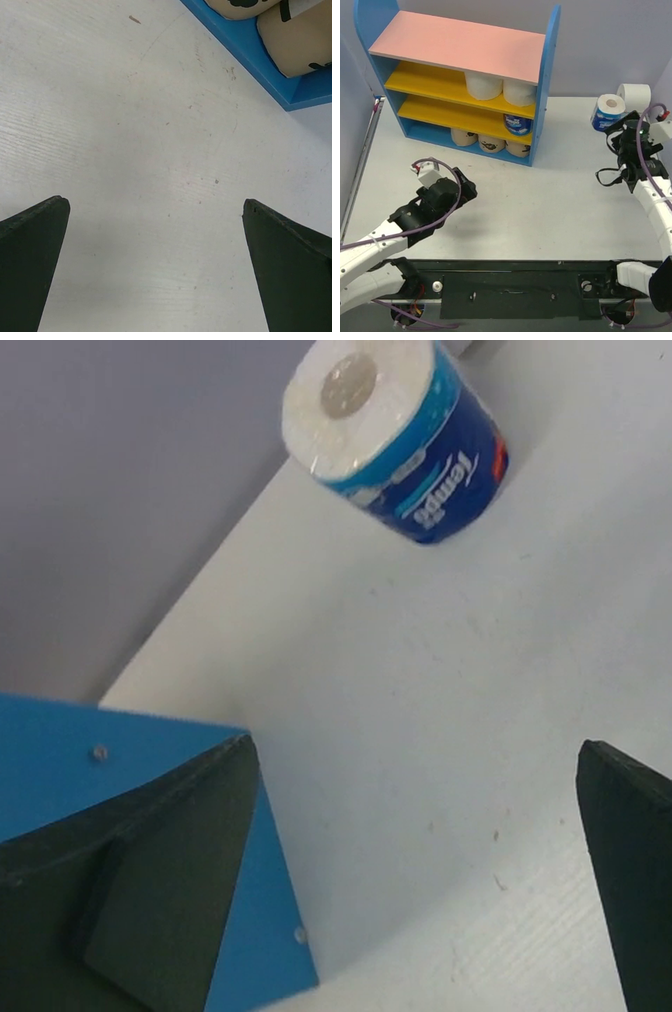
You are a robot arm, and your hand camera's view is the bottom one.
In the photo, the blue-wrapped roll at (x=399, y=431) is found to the left of the gripper.
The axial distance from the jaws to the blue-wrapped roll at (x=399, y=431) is 9.0 in.
